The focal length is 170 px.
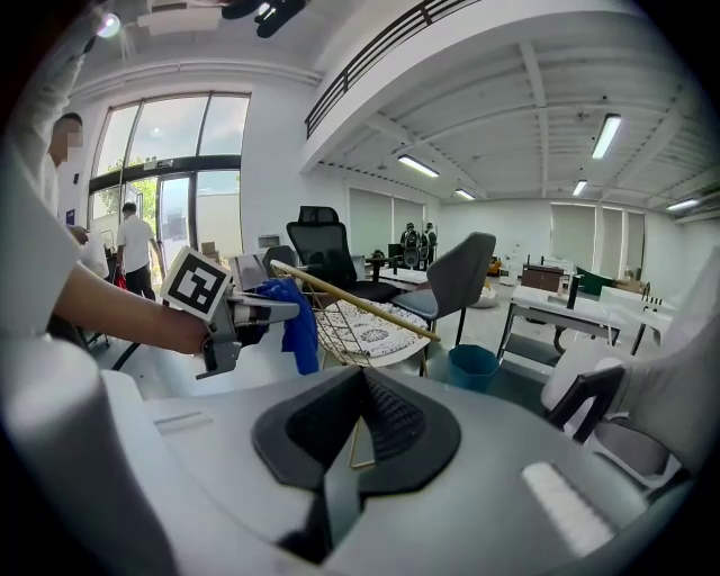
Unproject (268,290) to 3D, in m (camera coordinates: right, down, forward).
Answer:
(-0.169, 0.010, 0.284)

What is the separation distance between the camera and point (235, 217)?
2.845m

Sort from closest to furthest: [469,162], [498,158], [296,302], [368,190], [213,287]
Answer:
[213,287], [296,302], [498,158], [469,162], [368,190]

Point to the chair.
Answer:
[371,313]

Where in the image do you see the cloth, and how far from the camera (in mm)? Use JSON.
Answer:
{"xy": [297, 325], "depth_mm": 271}

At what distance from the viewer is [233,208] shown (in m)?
2.783

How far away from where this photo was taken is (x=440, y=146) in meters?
2.448

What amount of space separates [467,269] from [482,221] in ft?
18.751

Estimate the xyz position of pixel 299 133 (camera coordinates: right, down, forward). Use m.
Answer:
(-1.342, -3.283, 2.818)

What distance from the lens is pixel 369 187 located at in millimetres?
4150

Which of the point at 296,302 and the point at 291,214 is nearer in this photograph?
the point at 296,302

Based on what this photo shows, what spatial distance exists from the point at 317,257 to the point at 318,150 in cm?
221.1

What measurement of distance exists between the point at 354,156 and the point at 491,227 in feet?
15.241

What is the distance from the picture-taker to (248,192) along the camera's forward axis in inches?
104.35

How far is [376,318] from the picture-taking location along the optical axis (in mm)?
713

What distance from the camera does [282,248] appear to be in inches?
80.59

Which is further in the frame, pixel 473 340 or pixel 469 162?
pixel 469 162

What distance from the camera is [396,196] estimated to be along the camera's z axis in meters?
4.728

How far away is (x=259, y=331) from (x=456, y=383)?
748 mm
